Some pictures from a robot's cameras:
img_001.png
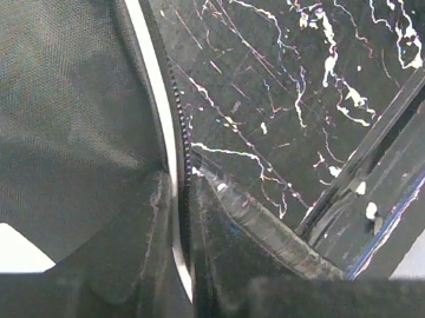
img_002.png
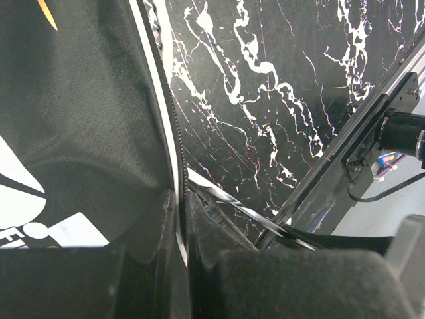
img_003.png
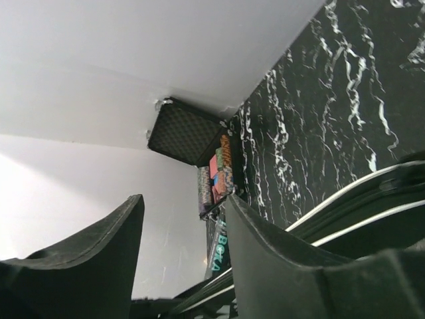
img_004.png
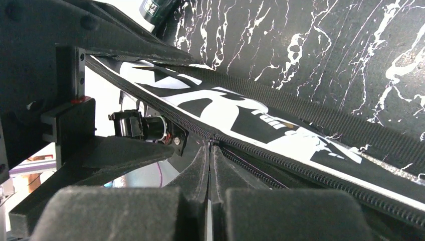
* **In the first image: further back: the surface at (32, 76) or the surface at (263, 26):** surface at (263, 26)
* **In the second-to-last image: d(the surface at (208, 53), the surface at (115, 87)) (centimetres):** 28.8
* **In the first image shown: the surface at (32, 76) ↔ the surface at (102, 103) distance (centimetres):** 3.6
